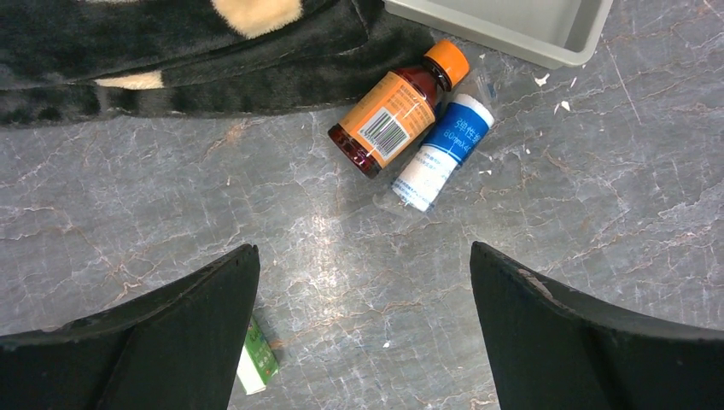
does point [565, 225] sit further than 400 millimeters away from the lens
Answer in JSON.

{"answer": false}

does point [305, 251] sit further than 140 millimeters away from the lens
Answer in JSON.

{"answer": true}

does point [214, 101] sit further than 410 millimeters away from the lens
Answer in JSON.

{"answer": false}

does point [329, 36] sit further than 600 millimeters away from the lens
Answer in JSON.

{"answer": false}

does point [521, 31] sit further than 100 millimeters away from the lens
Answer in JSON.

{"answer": true}

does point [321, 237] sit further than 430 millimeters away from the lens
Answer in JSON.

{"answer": false}

